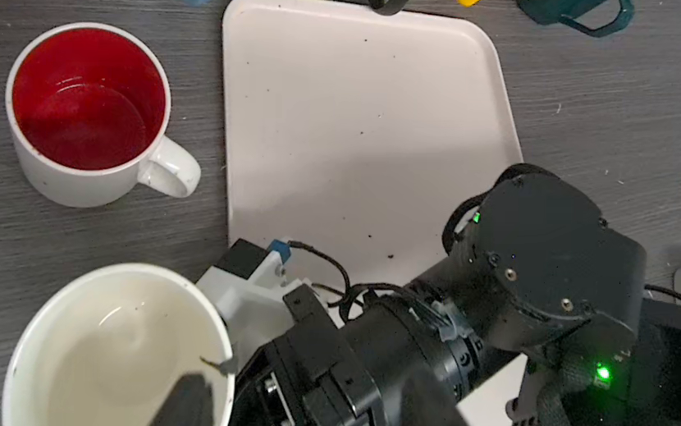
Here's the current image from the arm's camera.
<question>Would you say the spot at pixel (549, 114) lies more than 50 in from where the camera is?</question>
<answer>Nope.</answer>
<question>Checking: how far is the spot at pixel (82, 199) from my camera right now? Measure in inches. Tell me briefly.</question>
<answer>Around 12.8 in.</answer>
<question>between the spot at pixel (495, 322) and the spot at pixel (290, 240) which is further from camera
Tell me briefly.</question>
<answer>the spot at pixel (290, 240)</answer>
